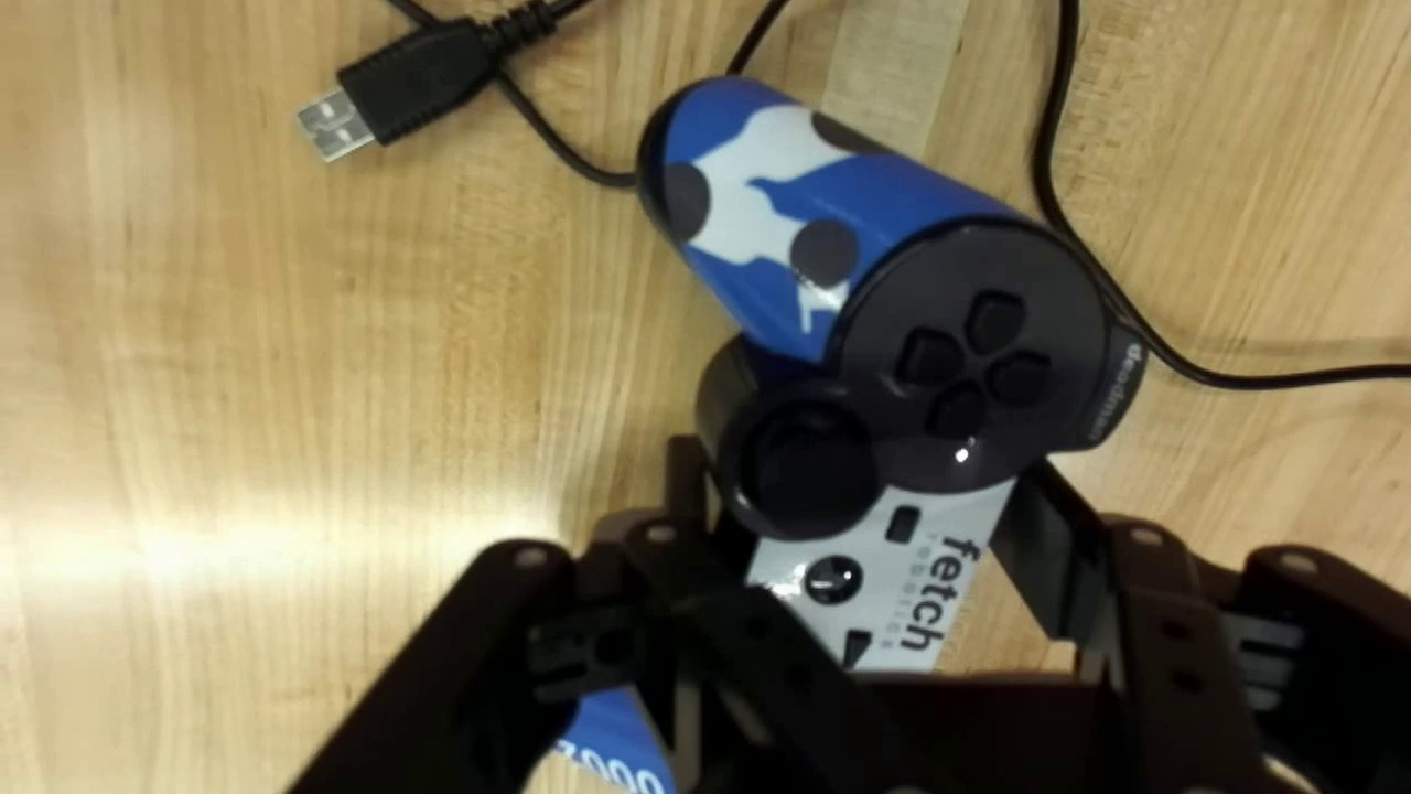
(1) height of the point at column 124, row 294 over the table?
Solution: Relative to the table, the height of the point at column 124, row 294 is 0.0 cm.
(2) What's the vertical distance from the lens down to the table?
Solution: The lens's height over the table is 19.4 cm.
